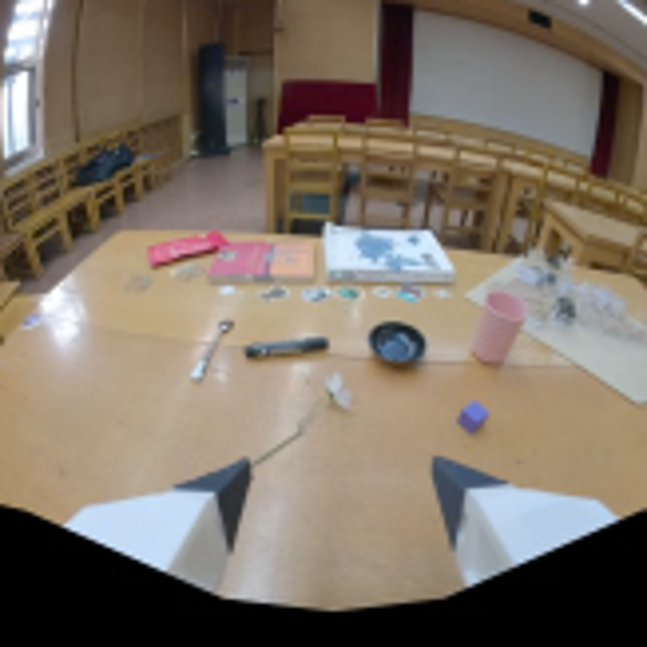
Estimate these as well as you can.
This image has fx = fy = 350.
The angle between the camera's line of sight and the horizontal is 39 degrees.
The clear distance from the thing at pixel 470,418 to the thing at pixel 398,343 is 11.7 centimetres.
